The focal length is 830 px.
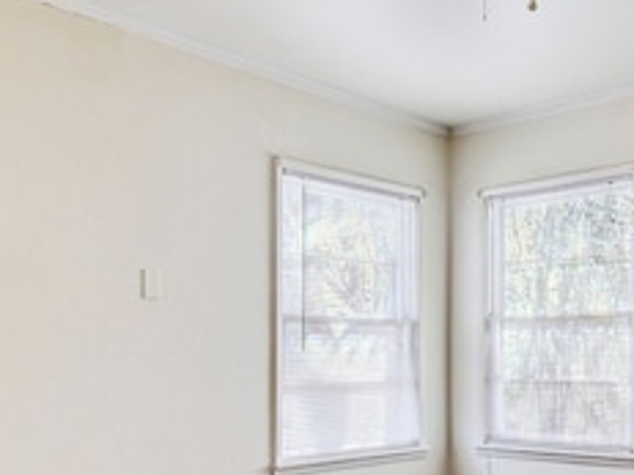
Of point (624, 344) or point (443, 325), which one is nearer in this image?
point (624, 344)

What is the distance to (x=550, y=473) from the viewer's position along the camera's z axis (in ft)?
14.3

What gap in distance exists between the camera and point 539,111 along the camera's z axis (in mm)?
4688

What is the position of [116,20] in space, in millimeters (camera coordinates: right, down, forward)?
(-782, -868, 3833)

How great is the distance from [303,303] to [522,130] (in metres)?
1.64

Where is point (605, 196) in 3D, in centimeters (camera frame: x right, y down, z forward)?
(155, -23, 434)

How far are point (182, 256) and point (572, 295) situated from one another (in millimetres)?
2046

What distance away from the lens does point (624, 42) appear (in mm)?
3711

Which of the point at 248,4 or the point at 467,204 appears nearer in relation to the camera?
the point at 248,4

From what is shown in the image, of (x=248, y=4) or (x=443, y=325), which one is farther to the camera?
(x=443, y=325)

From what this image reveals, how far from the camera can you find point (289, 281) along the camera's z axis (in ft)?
14.1

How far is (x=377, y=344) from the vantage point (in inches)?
183

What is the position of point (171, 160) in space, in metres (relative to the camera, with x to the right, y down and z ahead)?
(-0.60, -0.32, 3.95)

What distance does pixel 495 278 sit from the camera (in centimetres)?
479

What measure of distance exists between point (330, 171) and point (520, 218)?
1.13m

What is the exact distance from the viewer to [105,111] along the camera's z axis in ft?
12.4

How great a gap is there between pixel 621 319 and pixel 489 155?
4.34 ft

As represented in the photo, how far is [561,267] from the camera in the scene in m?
4.50

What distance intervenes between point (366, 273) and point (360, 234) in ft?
0.70

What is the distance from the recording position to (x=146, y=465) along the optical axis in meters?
3.68

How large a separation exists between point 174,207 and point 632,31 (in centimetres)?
216
